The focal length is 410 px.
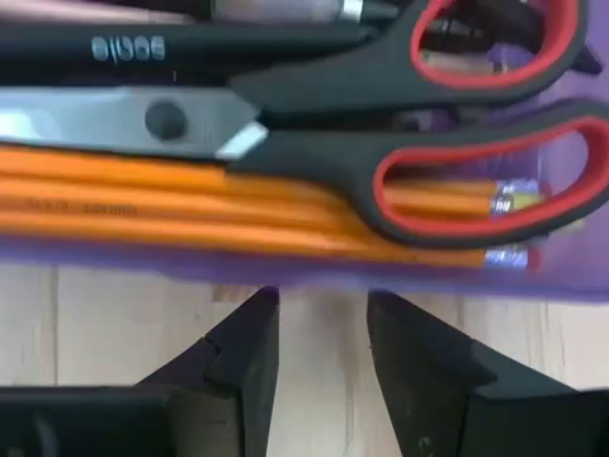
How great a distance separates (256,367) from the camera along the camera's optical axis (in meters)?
0.069

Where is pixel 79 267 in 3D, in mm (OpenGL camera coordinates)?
(-64, -11, -114)

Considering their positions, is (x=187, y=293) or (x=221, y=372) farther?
(x=187, y=293)

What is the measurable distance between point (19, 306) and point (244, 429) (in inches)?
3.47

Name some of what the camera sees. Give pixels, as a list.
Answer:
- black pen (70,52)

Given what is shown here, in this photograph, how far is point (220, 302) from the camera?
121 millimetres

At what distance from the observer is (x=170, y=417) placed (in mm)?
35

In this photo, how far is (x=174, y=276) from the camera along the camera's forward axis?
0.117 metres

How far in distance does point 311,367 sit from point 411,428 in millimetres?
49

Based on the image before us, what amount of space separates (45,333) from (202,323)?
0.044 metres

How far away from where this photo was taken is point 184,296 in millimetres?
120

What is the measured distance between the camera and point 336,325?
0.127 meters

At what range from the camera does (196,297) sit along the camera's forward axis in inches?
4.74

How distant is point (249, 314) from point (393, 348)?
0.031m

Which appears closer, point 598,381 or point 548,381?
point 548,381

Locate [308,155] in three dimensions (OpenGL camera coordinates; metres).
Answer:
(0.001, 0.016, -0.093)

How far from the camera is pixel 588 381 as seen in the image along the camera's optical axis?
13.9cm

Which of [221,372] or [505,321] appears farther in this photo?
[505,321]
